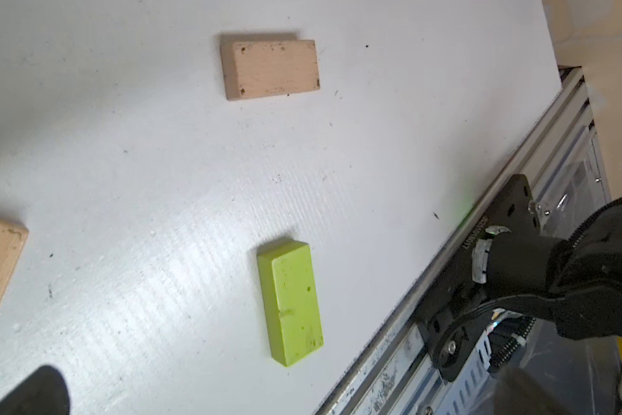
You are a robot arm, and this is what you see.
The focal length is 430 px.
(1) width of the lime green block at (286, 267)? Use a full sentence.
Solution: To fit around the lime green block at (286, 267), the fingers should spread 0.031 m.
(2) I need the length of the lime green block at (286, 267). Use a full sentence.
Solution: The longest measurement of the lime green block at (286, 267) is around 0.063 m.
(3) How far is the lime green block at (286, 267) from where the picture was taken? Use a full sentence.
Solution: From where the picture was taken, the lime green block at (286, 267) is about 0.245 m away.
